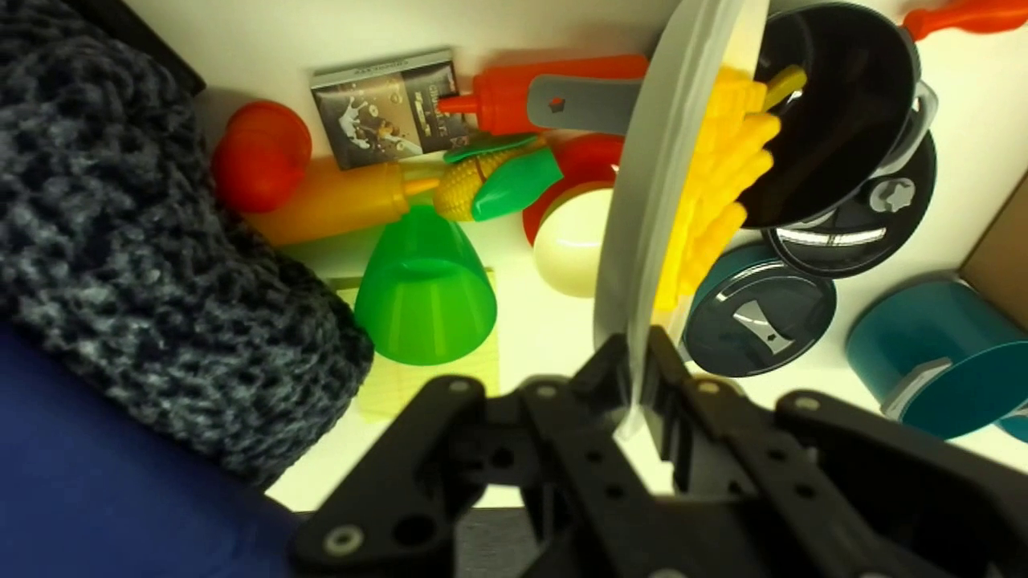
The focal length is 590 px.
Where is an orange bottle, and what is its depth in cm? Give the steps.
Location: (344, 201)
Opposite edges: (331, 157), (348, 231)
Size in pixels = √((348 - 331)² + (231 - 157)²) = 76 px
Physical size ≈ 4.6 cm
Depth = focal length · physical size / size in pixels = 590 · 4.6 / 76 = 35.7 cm
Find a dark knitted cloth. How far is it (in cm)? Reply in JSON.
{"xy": [197, 326], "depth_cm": 21.5}
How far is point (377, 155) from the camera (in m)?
0.33
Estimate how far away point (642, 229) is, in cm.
14.8
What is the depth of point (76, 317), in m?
0.20
